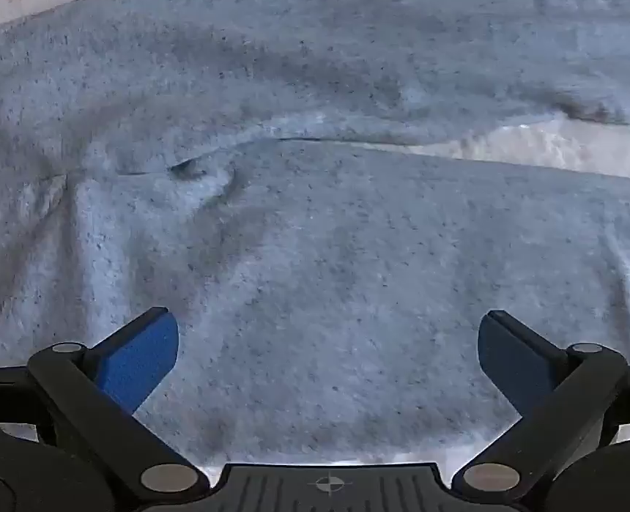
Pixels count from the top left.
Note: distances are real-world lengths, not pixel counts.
Distance, pixel column 580, row 39 to pixel column 49, row 305? Reply in plain English.
Answer: Around 44.3 cm, point to point.
Let me know the depth of pixel column 244, row 236. Reply in plain English.
Answer: Close to 34.1 cm.
Along the viewing direction, how far away is pixel column 580, row 39? Reply in plain English.
Answer: Close to 38.7 cm.
Give me the range from the camera to pixel column 49, row 305. Reply in plain English.
Answer: Pixel column 49, row 305 sits about 31.8 cm away.
How much is the distance from pixel column 277, row 138 to pixel column 244, row 236? Reply in plain English.
Answer: About 7.3 cm apart.
What depth does the camera see pixel column 277, row 138 at? Reply in plain English.
Answer: Close to 36.3 cm.
Give me the range from the camera to pixel column 196, row 236. Reply in plain English.
Answer: I'd estimate 34.3 cm.
distance camera pixel column 549, row 312
Reply in plain English.
Answer: I'd say 32.1 cm.
